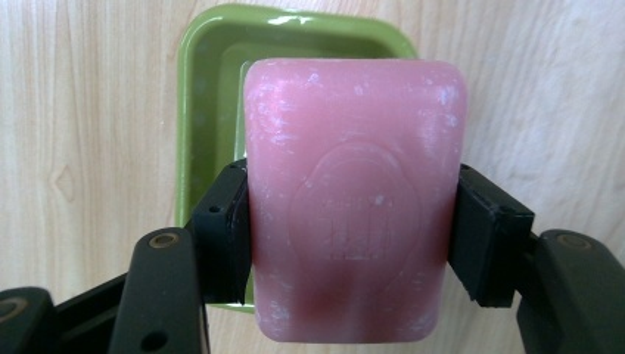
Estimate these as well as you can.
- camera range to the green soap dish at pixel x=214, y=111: 14.2 cm.
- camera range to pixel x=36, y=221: 18.8 cm.
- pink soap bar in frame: Yep.
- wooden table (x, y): x=90, y=148
